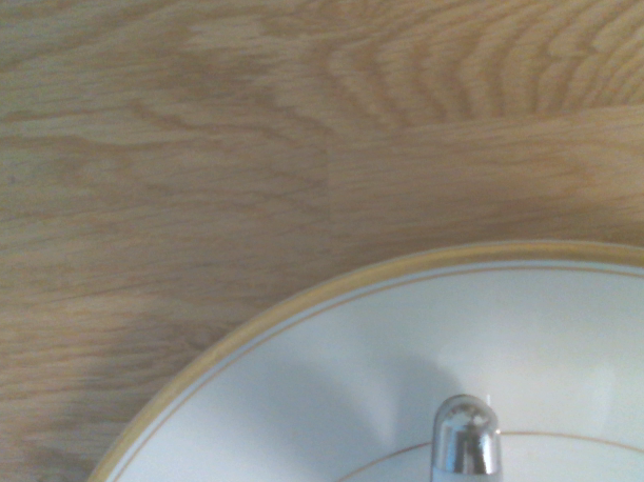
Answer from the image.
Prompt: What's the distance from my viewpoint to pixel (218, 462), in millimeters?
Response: It's 154 mm away.

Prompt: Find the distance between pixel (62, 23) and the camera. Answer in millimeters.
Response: I'd estimate 195 mm.

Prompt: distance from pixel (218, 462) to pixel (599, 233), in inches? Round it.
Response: The distance is about 4 in.

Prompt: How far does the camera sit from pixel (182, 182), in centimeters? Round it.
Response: Somewhere near 19 cm.

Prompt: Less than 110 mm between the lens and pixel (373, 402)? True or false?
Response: False.

